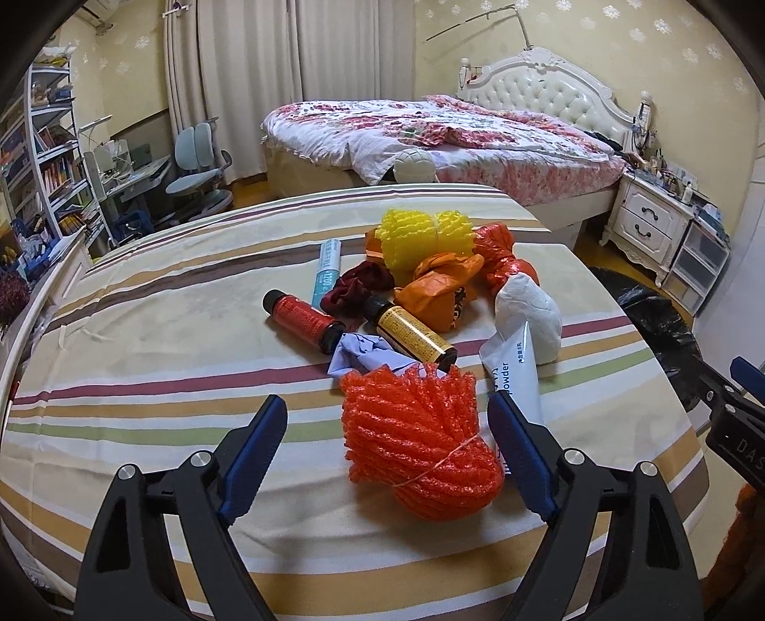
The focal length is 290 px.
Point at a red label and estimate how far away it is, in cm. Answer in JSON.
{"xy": [304, 318], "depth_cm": 18.3}
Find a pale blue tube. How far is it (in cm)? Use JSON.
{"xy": [328, 273], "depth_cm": 23.6}
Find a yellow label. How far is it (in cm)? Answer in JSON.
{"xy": [411, 335], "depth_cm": 17.1}
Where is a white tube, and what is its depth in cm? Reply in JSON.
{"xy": [514, 368], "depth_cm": 14.0}
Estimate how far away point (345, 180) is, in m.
0.770
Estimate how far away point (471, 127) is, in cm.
89.7
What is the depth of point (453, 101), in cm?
187.4
